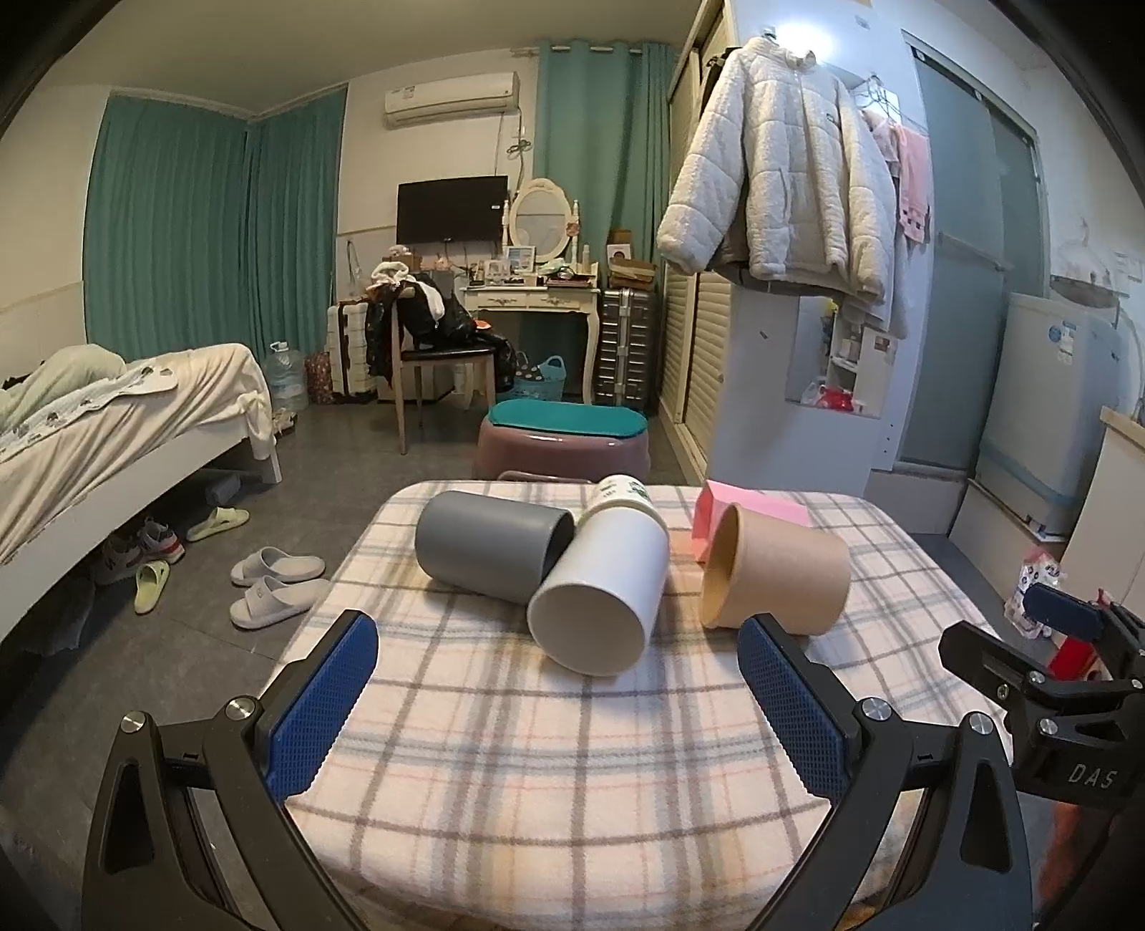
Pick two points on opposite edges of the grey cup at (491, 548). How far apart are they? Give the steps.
Real size ≈ 6.8 cm
Edge pixels: (483, 595), (500, 498)
Apparent size = √((500 - 483)² + (595 - 498)²) = 98 px
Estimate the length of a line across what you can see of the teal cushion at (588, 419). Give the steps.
Real size ≈ 31.0 cm
Edge pixels: (490, 411), (646, 425)
Apparent size = √((646 - 490)² + (425 - 411)²) = 157 px
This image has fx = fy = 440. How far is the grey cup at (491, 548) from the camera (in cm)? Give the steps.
Depth = focal length · real size / apparent size = 440 · 6.8 / 98 = 30.5 cm
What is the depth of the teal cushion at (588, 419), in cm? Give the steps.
Depth = focal length · real size / apparent size = 440 · 31.0 / 157 = 86.9 cm
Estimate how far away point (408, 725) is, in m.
0.211
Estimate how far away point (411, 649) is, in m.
0.265
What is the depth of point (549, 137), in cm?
209.0
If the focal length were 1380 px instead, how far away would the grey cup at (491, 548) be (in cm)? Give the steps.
Depth = focal length · real size / apparent size = 1380 · 6.8 / 98 = 95.8 cm
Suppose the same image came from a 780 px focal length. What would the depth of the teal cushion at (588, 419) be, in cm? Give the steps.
Depth = focal length · real size / apparent size = 780 · 31.0 / 157 = 154.0 cm
